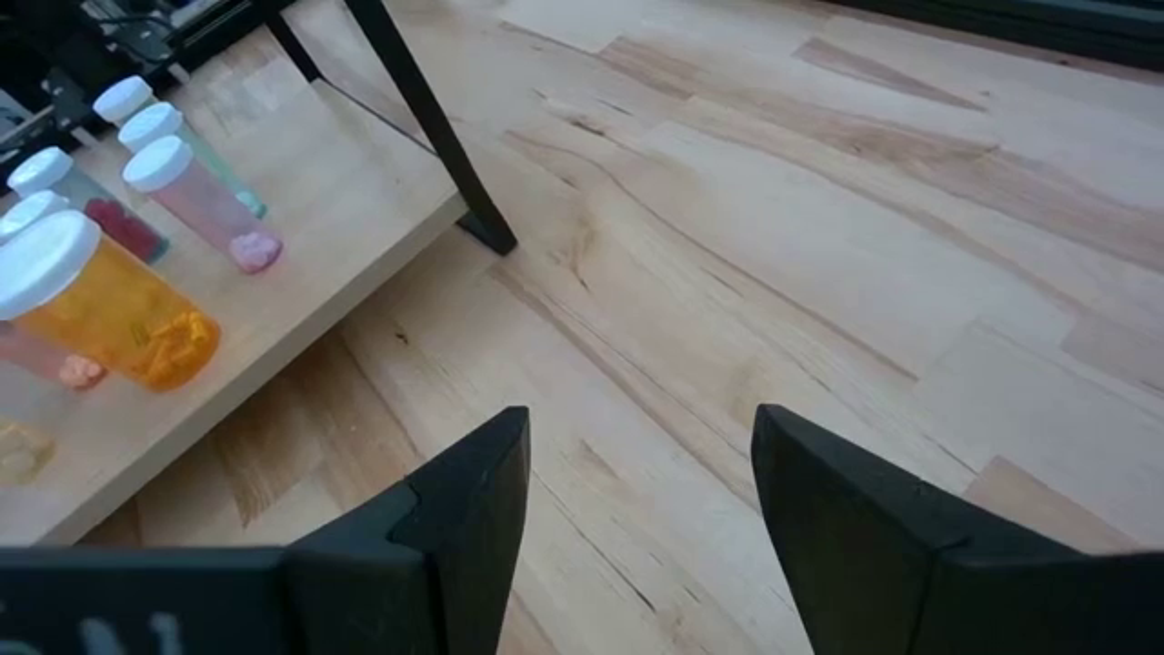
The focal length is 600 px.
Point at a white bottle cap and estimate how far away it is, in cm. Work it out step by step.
Position in the image: (155, 166)
Edge pixels: (135, 187), (181, 141)
Apparent span = √((181 - 135)² + (187 - 141)²) = 65 px
Physical span ≈ 2.6 cm
Distance from the camera = focal length · physical span / apparent span = 600 · 2.6 / 65 = 24.0 cm
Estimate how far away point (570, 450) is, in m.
0.226
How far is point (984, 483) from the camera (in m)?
0.177
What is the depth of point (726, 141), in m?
0.295
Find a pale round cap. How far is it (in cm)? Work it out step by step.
Position in the image: (155, 120)
Edge pixels: (120, 141), (178, 110)
Apparent span = √((178 - 120)² + (141 - 110)²) = 66 px
Physical span ≈ 2.8 cm
Distance from the camera = focal length · physical span / apparent span = 600 · 2.8 / 66 = 25.5 cm
